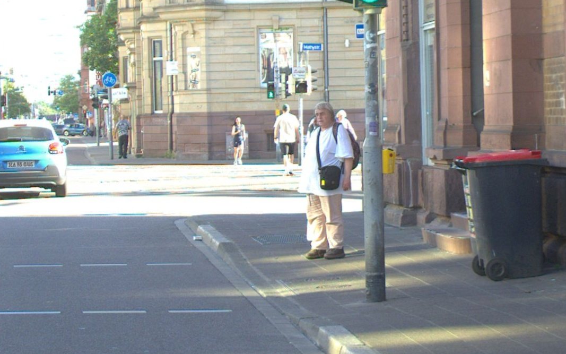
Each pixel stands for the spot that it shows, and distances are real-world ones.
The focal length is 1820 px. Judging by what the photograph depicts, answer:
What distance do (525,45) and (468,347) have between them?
583 cm

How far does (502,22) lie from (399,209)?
789 cm

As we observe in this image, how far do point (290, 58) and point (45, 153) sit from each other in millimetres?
32484

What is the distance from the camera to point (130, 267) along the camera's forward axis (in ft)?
61.9

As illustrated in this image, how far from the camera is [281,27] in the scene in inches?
2561

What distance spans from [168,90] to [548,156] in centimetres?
5576

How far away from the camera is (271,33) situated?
6493 centimetres

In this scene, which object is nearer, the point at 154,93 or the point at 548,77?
the point at 548,77

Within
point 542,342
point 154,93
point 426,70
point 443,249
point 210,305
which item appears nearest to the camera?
point 542,342

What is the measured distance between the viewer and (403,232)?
2191 centimetres

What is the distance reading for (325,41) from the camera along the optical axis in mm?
64895

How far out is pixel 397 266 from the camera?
17855 millimetres

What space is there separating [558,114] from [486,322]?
171 inches

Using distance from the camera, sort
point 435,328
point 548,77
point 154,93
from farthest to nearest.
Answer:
point 154,93
point 548,77
point 435,328

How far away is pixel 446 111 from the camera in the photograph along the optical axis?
2212 cm

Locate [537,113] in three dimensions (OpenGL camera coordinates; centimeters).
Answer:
(234, 58, -1682)

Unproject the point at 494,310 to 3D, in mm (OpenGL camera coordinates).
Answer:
(1610, -1006, -13895)

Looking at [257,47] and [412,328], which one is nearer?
[412,328]

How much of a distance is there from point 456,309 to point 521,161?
191cm

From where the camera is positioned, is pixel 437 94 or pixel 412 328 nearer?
pixel 412 328

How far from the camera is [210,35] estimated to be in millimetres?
65370

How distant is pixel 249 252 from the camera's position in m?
20.0

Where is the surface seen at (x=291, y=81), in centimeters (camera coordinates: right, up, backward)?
(29, 330, -6308)
